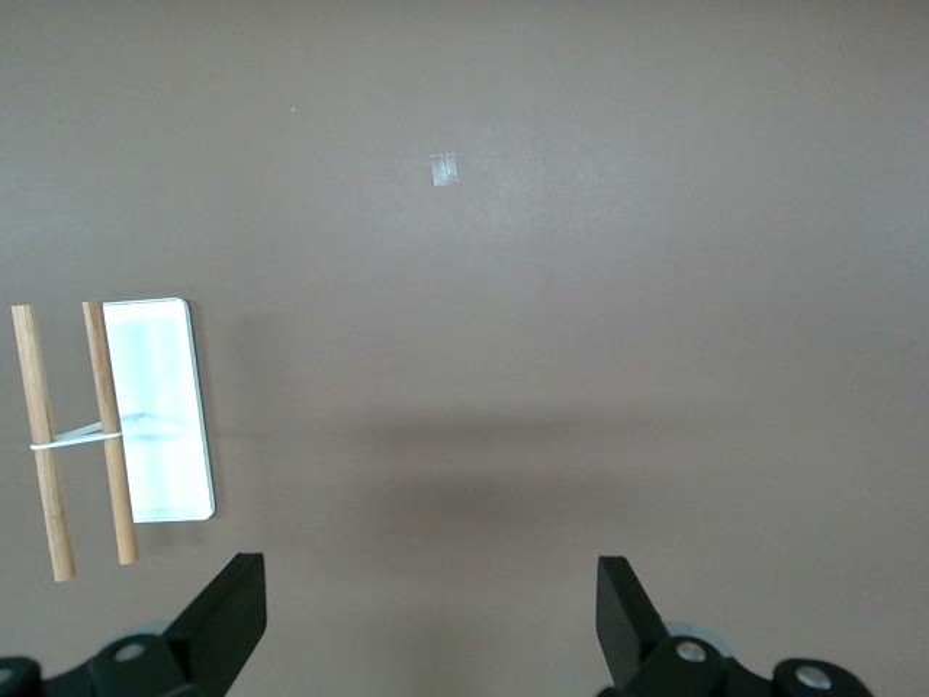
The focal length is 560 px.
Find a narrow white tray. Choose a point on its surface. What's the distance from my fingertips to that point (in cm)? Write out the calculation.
Where the fingertips would meet: at (433, 567), depth ≈ 16.4 cm
Narrow white tray: at (153, 355), depth ≈ 59.4 cm
Ahead = object depth - fingertip depth = 59.4 - 16.4 = 43.0 cm
Right of the fingertips ≈ -32.5 cm
Down from the fingertips ≈ -6.2 cm
Straight-line distance = sqrt(ahead^2 + right^2 + down^2) = sqrt(43.0^2 + (-32.5)^2 + (-6.2)^2) = 54.3 cm
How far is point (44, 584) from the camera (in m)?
0.641
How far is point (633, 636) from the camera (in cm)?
11.4
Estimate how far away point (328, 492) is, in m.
0.607
